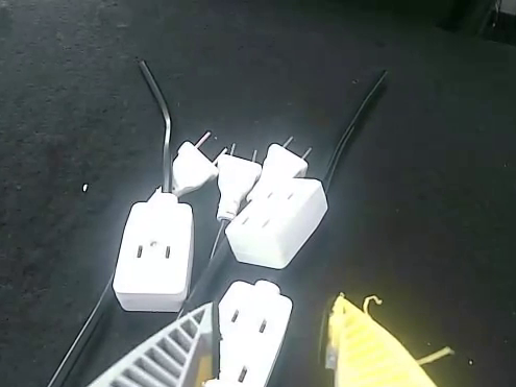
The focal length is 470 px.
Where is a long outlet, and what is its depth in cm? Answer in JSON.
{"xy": [154, 250], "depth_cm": 20.3}
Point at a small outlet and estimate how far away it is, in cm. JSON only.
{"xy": [248, 355], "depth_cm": 17.6}
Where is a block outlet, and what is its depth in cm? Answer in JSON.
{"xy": [275, 219], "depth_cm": 20.9}
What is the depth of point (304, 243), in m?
0.242
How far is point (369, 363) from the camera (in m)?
0.095
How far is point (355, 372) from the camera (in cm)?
9.3
